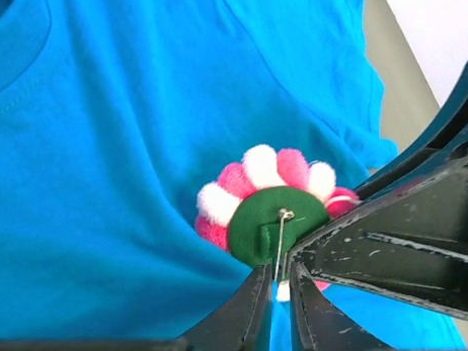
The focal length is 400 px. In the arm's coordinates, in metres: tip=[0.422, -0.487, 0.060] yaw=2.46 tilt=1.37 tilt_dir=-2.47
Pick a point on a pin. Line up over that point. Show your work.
Pin: at (286, 215)
Where the gripper would land: (226, 287)
Error right in the image: about -0.001 m
Error up in the image: about 0.022 m
Image right, in the arm's axes = (cos(yaw), sin(yaw)) = (cos(2.46), sin(2.46)) = (-0.777, 0.630)
Image up, in the arm's axes = (-sin(yaw), cos(yaw)) = (-0.630, -0.777)
Move = error right * image right + error up * image up = -0.001 * (-0.777, 0.630) + 0.022 * (-0.630, -0.777) = (-0.013, -0.018) m
Target = tip + move = (0.422, -0.487) + (-0.013, -0.018) = (0.409, -0.505) m
Length of the move = sqrt((-0.013)^2 + (-0.018)^2) = 0.022 m
Lined up to begin with (within 0.02 m)? 0.022 >= 0.02, so no
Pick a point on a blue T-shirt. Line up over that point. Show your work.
Blue T-shirt: at (103, 97)
Where the gripper would land: (226, 287)
Error right in the image: about -0.067 m
Error up in the image: about 0.059 m
Image right, in the arm's axes = (cos(yaw), sin(yaw)) = (cos(2.46), sin(2.46)) = (-0.777, 0.630)
Image up, in the arm's axes = (-sin(yaw), cos(yaw)) = (-0.630, -0.777)
Move = error right * image right + error up * image up = -0.067 * (-0.777, 0.630) + 0.059 * (-0.630, -0.777) = (0.015, -0.088) m
Target = tip + move = (0.422, -0.487) + (0.015, -0.088) = (0.437, -0.575) m
Length of the move = sqrt(0.015^2 + (-0.088)^2) = 0.089 m
Lined up to begin with (within 0.02 m)? 0.089 >= 0.02, so no
